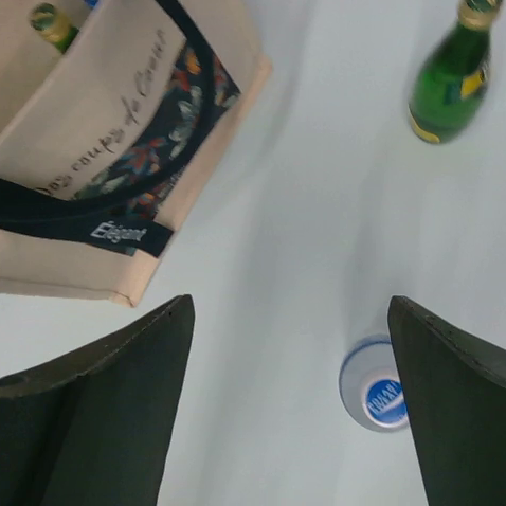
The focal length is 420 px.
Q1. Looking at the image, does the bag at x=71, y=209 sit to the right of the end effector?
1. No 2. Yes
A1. 1.

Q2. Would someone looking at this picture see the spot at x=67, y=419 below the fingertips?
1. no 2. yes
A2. 2.

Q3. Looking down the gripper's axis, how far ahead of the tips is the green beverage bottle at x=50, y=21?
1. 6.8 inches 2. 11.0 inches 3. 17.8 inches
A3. 2.

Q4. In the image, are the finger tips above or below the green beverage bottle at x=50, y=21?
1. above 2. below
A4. 2.

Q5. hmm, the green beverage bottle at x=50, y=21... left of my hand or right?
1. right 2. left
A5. 2.

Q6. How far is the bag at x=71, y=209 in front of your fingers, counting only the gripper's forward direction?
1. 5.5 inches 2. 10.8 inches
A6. 1.

